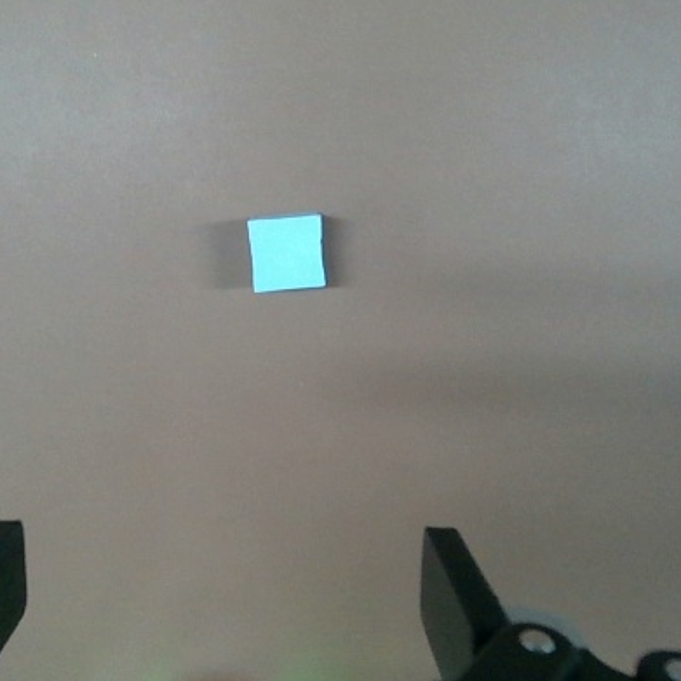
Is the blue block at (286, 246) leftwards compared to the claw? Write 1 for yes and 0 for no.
0
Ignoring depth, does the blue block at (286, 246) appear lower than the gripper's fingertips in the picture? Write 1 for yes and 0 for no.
0.
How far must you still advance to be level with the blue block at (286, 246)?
40.9 centimetres from the fingertips.
